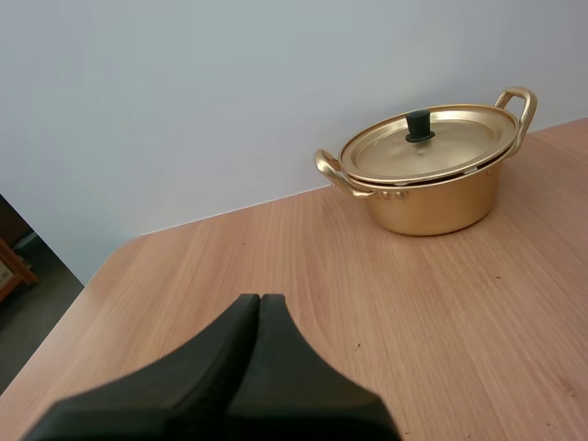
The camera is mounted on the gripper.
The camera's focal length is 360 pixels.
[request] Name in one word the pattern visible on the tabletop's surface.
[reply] Woodgrain
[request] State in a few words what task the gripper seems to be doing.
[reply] Approaching a lidded pot
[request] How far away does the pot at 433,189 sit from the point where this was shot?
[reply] 30.1 cm
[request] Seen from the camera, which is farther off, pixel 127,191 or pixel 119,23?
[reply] Pixel 127,191
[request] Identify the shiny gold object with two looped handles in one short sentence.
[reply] It is a metal cooking pot with a lid.
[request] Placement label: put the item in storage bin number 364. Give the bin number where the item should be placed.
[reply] Bin number 364
